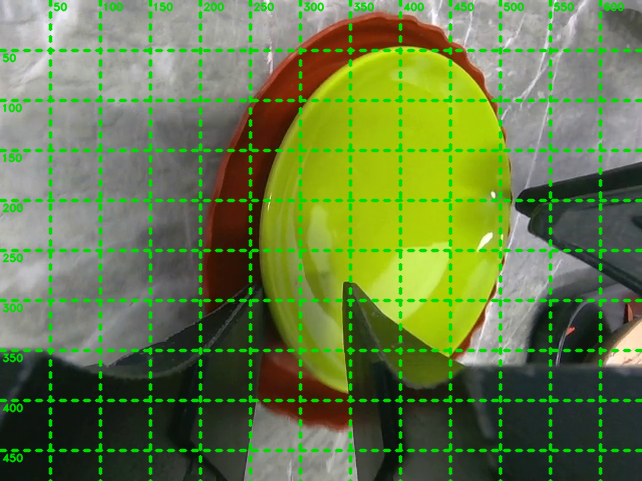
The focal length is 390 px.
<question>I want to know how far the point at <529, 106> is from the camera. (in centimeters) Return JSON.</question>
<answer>{"answer_cm": 24.7}</answer>
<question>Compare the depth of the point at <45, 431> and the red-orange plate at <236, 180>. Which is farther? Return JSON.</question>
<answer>{"answer": "red-orange plate at <236, 180>"}</answer>
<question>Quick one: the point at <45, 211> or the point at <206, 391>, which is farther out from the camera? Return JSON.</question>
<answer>{"answer": "point at <45, 211>"}</answer>
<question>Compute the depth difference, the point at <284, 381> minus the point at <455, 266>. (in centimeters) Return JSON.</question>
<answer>{"answer_cm": -4.7}</answer>
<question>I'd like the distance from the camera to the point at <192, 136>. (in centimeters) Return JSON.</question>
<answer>{"answer_cm": 13.2}</answer>
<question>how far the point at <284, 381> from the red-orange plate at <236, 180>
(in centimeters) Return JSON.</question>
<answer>{"answer_cm": 7.8}</answer>
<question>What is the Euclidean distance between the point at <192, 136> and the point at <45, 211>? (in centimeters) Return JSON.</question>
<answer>{"answer_cm": 4.9}</answer>
